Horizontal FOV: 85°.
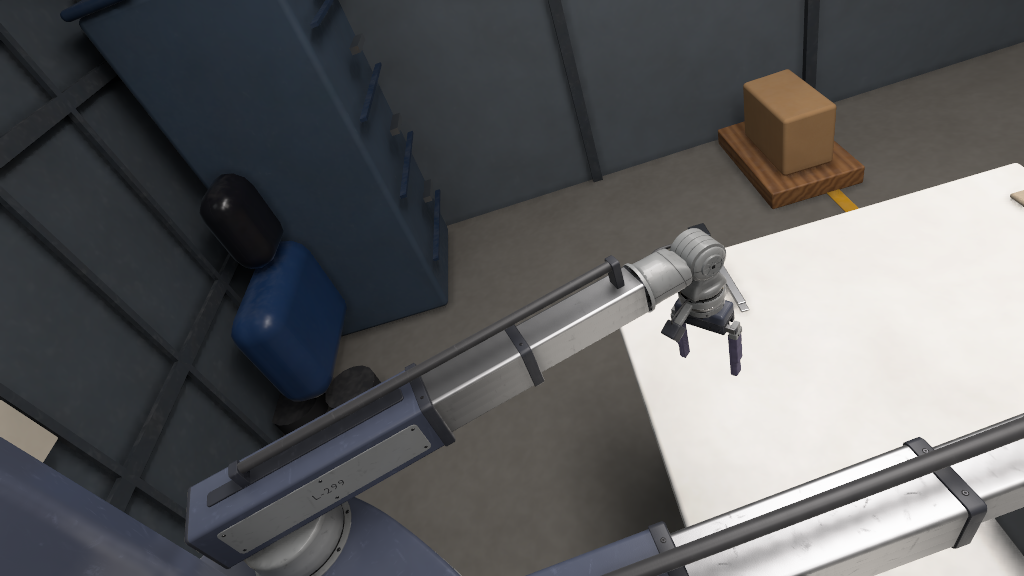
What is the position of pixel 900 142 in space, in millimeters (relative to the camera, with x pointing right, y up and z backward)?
(2025, 759, -2923)

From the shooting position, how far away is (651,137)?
11.168 feet

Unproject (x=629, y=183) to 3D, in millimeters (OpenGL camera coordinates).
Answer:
(713, 634, -3401)

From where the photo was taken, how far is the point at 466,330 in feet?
9.503

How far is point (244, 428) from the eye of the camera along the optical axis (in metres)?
2.495

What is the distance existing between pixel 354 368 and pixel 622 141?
203.9 cm

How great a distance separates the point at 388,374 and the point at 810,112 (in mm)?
2397

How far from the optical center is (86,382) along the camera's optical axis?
1.817 metres

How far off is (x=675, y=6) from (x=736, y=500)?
8.810 feet

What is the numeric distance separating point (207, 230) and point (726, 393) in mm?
2431

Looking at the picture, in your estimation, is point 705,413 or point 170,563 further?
point 705,413

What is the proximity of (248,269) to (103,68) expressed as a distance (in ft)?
3.436

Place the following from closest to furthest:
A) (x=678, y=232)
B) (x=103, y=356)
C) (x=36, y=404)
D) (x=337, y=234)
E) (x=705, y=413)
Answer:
1. (x=705, y=413)
2. (x=36, y=404)
3. (x=103, y=356)
4. (x=337, y=234)
5. (x=678, y=232)

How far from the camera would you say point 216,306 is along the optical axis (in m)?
2.488

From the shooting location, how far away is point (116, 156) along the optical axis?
217.1 centimetres

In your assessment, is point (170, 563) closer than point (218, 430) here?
Yes

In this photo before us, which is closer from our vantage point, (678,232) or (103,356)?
(103,356)

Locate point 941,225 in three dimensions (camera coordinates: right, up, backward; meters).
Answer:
(1.052, 0.153, -1.373)

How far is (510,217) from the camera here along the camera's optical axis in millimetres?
3529

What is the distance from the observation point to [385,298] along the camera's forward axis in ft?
9.835

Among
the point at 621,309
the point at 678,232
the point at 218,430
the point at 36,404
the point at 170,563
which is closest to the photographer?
the point at 170,563

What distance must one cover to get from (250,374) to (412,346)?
0.776 metres

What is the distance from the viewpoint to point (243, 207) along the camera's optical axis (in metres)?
2.382
